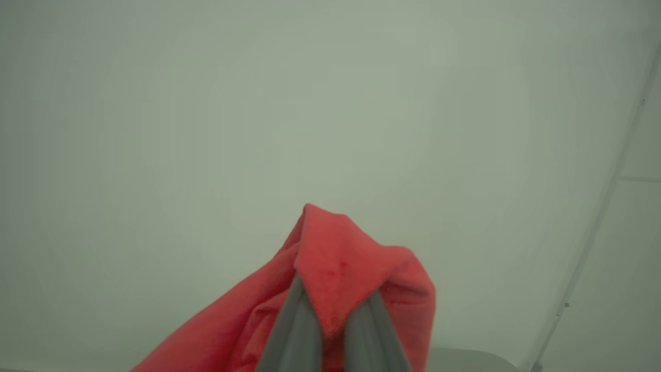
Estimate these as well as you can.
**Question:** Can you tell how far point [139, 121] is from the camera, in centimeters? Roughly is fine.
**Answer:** Roughly 58 cm.

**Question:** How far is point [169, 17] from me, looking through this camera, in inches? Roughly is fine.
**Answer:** Roughly 22 in.

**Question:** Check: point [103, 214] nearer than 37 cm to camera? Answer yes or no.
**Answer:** No.

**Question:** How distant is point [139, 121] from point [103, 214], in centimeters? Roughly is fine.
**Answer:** Roughly 24 cm.

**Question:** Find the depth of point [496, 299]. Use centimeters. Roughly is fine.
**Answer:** Roughly 76 cm.

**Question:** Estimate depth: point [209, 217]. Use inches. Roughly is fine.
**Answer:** Roughly 26 in.

